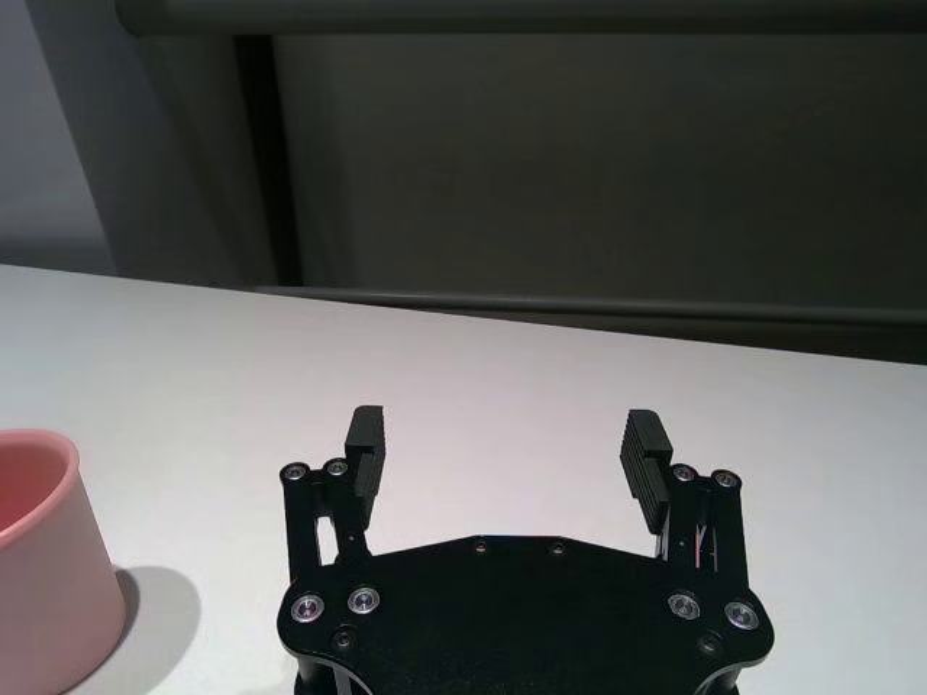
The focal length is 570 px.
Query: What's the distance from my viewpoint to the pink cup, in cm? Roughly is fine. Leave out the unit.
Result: 20
